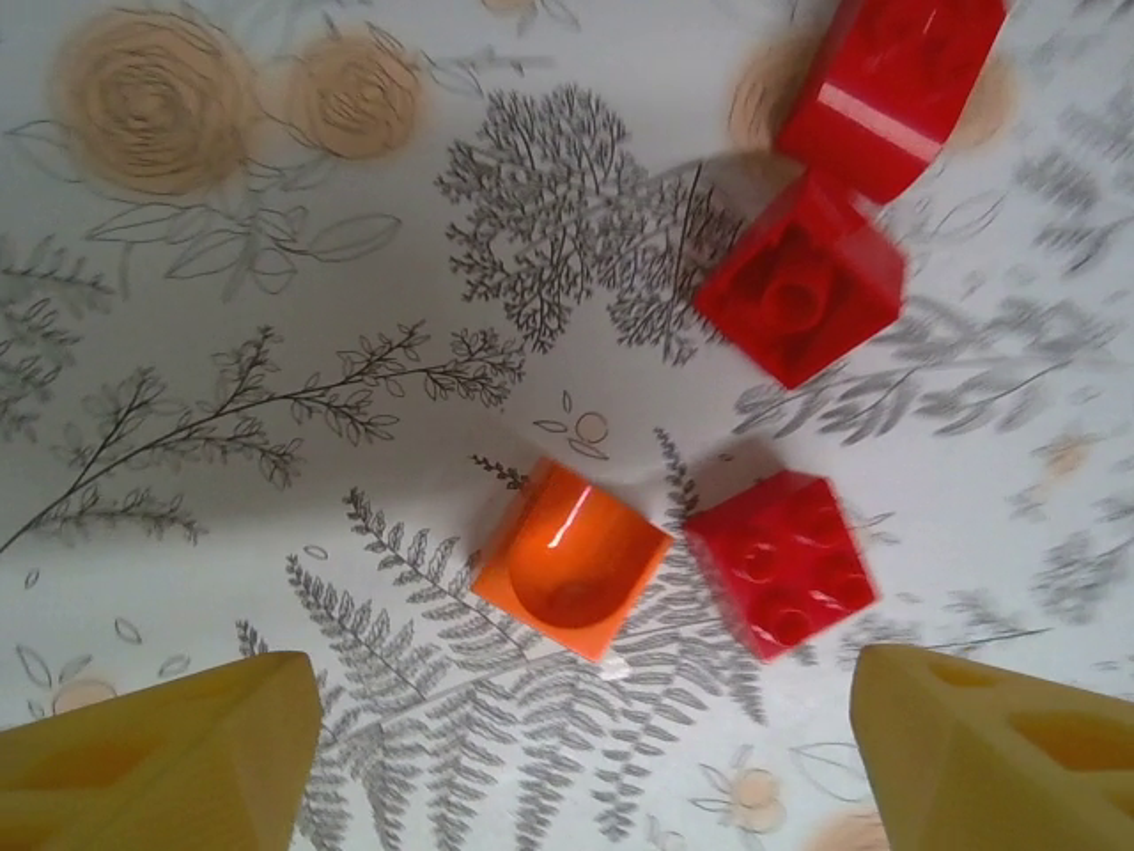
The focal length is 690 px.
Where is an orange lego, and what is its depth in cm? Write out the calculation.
Position in the image: (571, 562)
Edge pixels: (530, 624), (610, 495)
Apparent size = √((610 − 530)² + (624 − 495)²) = 152 px
Physical size ≈ 3.3 cm
Distance from the camera = focal length × physical size / apparent size = 690 × 3.3 / 152 = 15.0 cm
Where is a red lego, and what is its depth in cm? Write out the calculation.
Position in the image: (782, 561)
Edge pixels: (747, 491), (819, 631)
Apparent size = √((819 − 747)² + (631 − 491)²) = 157 px
Physical size ≈ 3.5 cm
Distance from the camera = focal length × physical size / apparent size = 690 × 3.5 / 157 = 15.4 cm
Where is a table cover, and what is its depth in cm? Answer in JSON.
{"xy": [266, 266], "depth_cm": 15.0}
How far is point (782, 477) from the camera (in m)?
0.17
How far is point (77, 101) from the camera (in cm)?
14.3
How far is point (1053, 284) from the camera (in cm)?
17.9
